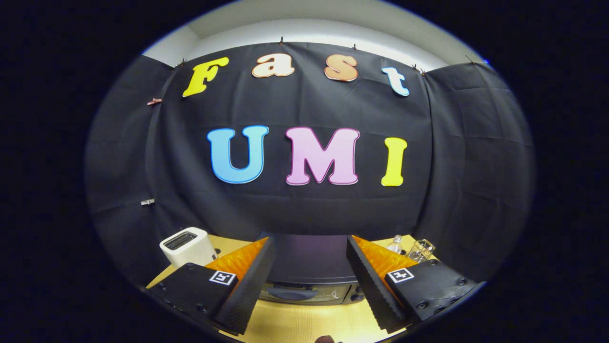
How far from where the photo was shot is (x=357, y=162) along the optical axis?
799mm

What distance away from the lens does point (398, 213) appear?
86.3cm

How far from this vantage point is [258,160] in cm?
77.0

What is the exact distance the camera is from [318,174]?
801mm

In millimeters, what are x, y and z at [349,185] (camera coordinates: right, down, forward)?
(216, 48, 816)

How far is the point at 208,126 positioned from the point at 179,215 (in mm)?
715

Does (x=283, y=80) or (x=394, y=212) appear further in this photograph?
(x=394, y=212)

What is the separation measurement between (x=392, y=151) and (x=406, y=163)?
127 mm

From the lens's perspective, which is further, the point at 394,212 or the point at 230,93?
the point at 394,212

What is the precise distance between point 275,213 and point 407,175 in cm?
82.2

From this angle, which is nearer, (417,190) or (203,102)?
(203,102)

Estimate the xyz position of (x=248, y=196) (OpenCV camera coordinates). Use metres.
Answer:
(-0.327, 0.113, 0.795)

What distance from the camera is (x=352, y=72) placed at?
2.266 ft

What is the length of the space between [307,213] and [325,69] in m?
0.950

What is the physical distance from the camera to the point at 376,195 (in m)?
0.833

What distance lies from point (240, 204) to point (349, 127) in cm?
76.5

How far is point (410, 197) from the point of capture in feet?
2.800

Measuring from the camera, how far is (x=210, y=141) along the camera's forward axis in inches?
28.81

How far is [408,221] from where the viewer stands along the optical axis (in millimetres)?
879

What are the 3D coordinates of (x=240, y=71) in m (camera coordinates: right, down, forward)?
(-0.419, -0.752, 0.670)

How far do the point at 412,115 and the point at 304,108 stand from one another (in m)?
0.676
